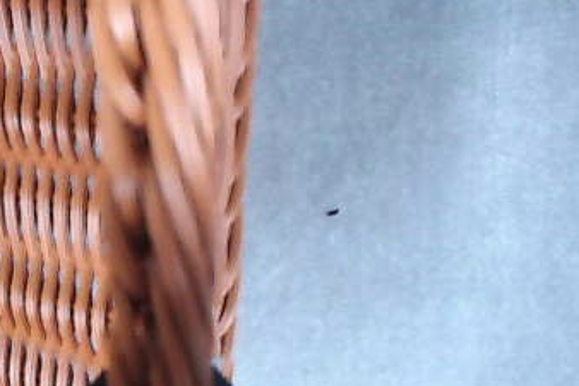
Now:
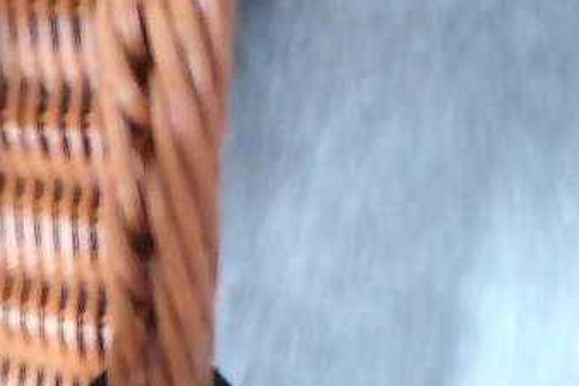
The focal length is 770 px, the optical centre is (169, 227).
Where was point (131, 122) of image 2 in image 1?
moved
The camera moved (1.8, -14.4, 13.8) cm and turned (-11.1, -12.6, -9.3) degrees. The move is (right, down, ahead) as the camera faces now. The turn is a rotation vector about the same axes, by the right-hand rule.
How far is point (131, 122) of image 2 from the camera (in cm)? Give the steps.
Match in image 1: it moved, so can't triangulate
Depth ≈ 9.8 cm
